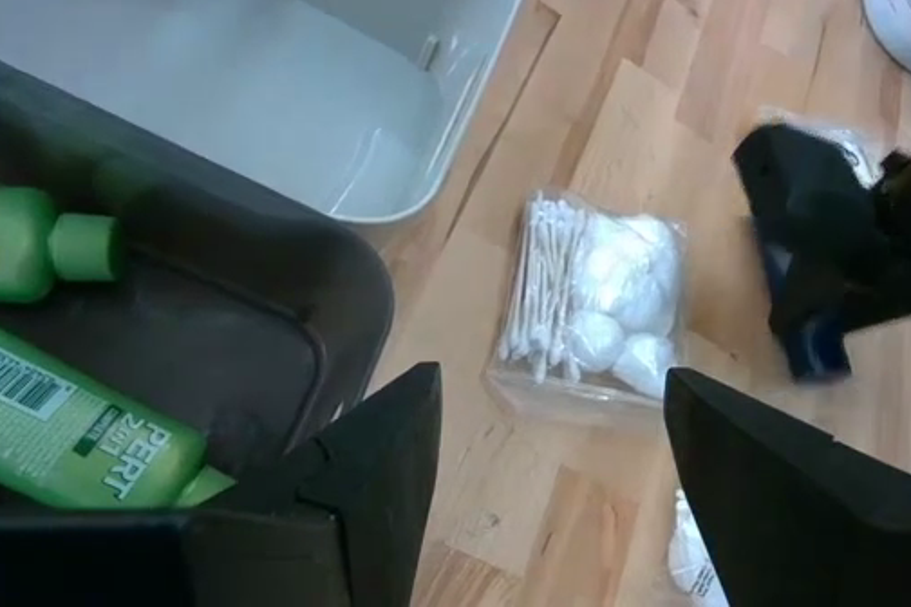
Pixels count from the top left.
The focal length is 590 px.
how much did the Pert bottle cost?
Can't tell the price from the photo.
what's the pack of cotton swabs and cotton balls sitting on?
a wooden surface
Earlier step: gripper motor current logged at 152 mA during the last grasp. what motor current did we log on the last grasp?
It was logged at 152 mA.
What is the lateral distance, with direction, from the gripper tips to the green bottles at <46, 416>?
left: 14.1cm
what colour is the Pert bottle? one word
Green
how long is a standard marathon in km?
A standard marathon is about 42.2 km long.
